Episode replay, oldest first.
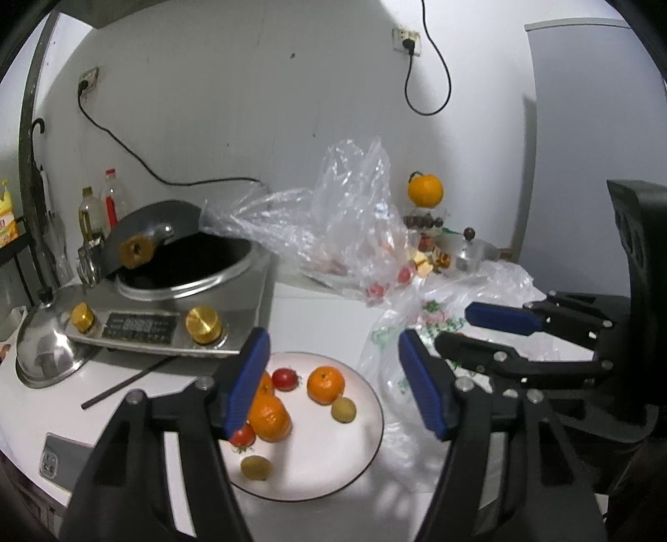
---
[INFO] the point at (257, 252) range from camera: 0.42 m
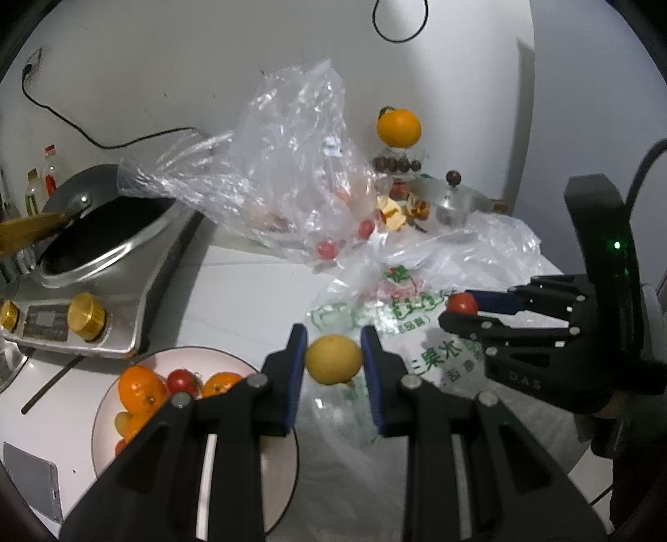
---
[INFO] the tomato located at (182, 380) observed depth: 0.17 m
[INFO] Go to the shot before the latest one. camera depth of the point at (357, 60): 0.53 m
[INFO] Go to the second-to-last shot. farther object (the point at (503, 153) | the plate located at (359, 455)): The point at (503, 153)
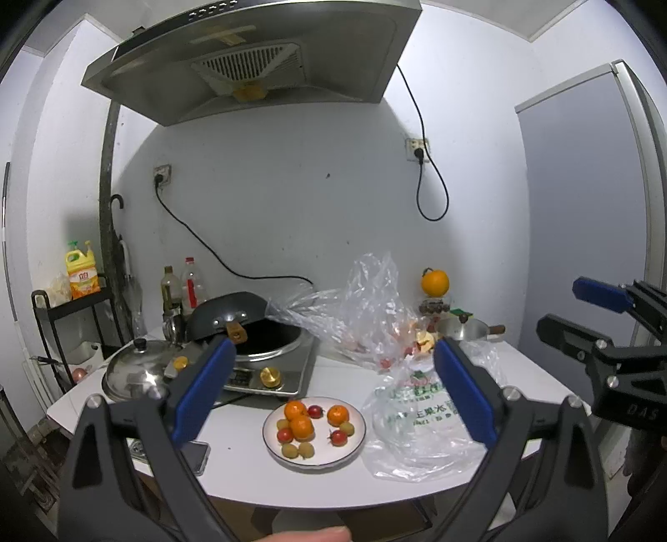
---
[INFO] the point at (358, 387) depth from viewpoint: 0.54 m
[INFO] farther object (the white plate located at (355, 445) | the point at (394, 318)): The point at (394, 318)
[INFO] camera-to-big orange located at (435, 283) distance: 0.78 m
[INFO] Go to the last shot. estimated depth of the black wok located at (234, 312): 0.64 m
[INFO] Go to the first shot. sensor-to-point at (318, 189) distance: 0.40 m
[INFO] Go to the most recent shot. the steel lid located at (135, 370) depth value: 0.47 m
